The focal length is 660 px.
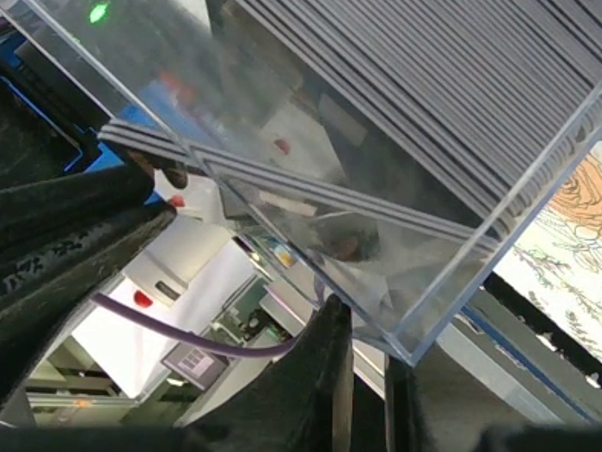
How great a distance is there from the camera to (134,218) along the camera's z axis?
0.122m

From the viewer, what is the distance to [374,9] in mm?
90

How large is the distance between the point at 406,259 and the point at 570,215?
0.099m

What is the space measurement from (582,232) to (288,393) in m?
0.113

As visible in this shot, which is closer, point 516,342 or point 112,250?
point 112,250

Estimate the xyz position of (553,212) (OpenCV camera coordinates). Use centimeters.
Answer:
(7.0, -0.4, 17.6)

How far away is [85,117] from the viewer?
385 millimetres

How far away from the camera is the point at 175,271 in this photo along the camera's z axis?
0.786 m

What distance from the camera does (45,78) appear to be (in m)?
0.378

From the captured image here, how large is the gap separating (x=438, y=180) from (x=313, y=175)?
1.7cm

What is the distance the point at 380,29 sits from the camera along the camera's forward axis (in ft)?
0.295

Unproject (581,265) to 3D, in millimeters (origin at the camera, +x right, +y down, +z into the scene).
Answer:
(84, 12, 191)

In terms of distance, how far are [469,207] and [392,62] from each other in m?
0.022

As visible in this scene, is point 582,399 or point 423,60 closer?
point 423,60

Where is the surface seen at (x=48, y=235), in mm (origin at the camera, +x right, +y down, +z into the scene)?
(-40, 1, 112)

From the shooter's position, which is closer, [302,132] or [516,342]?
[302,132]

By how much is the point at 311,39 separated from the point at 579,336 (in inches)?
7.91

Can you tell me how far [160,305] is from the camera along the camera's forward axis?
800mm

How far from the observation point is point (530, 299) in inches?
10.13

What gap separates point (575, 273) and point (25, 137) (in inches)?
11.24

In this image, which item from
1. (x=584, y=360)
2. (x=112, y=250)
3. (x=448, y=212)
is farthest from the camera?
(x=584, y=360)

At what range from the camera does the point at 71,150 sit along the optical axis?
371mm

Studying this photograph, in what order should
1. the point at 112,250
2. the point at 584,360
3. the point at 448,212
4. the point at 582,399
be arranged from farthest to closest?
the point at 582,399 > the point at 584,360 > the point at 112,250 > the point at 448,212
